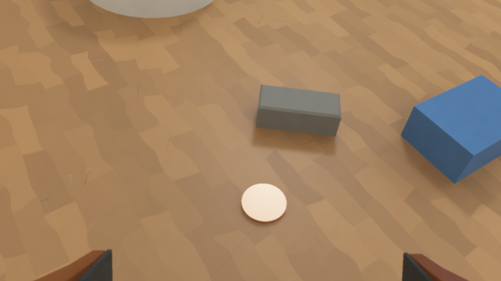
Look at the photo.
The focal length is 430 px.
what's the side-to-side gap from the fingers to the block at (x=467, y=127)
109 mm right
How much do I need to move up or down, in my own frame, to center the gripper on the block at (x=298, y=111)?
44 mm up
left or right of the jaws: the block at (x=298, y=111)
right
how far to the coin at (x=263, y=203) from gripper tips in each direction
2 mm right, then 1 mm up, then 77 mm forward
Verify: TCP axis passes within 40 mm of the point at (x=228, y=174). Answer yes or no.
yes
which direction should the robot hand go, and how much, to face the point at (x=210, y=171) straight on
25 mm left, then 14 mm up
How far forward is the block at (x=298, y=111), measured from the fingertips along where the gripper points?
106 mm
